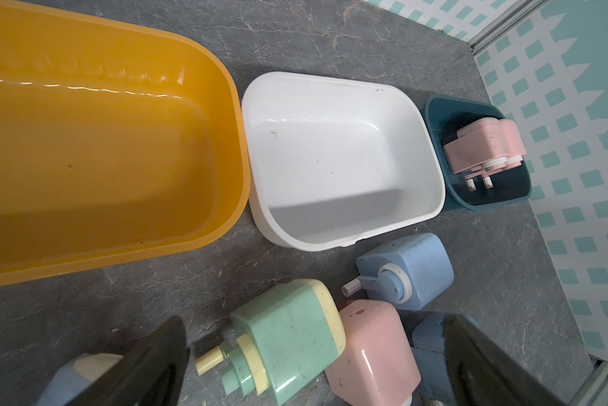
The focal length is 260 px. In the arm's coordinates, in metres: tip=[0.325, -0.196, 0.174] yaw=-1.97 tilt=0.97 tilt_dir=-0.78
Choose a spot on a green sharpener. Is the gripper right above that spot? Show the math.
Green sharpener: at (290, 331)
Spot straight below the gripper: (245, 320)
Offset right in the image ≈ 0.028 m
Offset up in the image ≈ -0.007 m
Image right, in the arm's axes = (cos(yaw), sin(yaw)) = (cos(-1.97), sin(-1.97)) = (-0.389, -0.921)
Image up, in the arm's axes = (-sin(yaw), cos(yaw)) = (0.921, -0.389)
Move = offset right * image right + offset up * image up = 0.028 * (-0.389, -0.921) + (-0.007) * (0.921, -0.389) = (-0.017, -0.023) m
Goal = tip + move = (0.325, -0.196) + (-0.017, -0.023) = (0.308, -0.219) m
Length of the move = sqrt((-0.017)^2 + (-0.023)^2) = 0.029 m
Lined up (within 0.02 m)? 0.029 >= 0.02, so no
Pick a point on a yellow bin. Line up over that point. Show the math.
Yellow bin: at (234, 114)
Spot straight below the gripper: (245, 320)
Offset right in the image ≈ -0.024 m
Offset up in the image ≈ 0.144 m
Image right, in the arm's axes = (cos(yaw), sin(yaw)) = (cos(-1.97), sin(-1.97)) = (-0.389, -0.921)
Image up, in the arm's axes = (-sin(yaw), cos(yaw)) = (0.921, -0.389)
Move = offset right * image right + offset up * image up = -0.024 * (-0.389, -0.921) + 0.144 * (0.921, -0.389) = (0.142, -0.034) m
Goal = tip + move = (0.325, -0.196) + (0.142, -0.034) = (0.467, -0.230) m
Length of the move = sqrt(0.142^2 + (-0.034)^2) = 0.146 m
Lined up before moving (within 0.02 m)? 0.146 >= 0.02, so no
